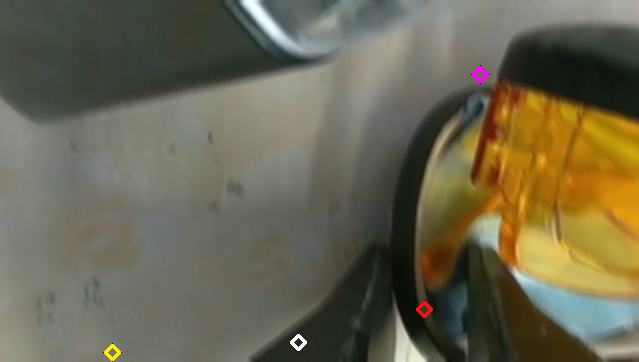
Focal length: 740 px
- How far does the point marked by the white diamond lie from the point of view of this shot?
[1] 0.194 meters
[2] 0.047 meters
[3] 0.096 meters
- 3
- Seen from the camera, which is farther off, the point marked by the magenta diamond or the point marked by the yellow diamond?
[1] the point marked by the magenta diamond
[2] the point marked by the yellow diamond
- 1
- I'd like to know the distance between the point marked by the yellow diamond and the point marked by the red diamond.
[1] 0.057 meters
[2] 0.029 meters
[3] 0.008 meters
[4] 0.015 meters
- 1
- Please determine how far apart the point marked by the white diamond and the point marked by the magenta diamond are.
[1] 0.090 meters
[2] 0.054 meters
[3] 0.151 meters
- 1
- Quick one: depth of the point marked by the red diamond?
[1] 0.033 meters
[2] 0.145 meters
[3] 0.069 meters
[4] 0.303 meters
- 2
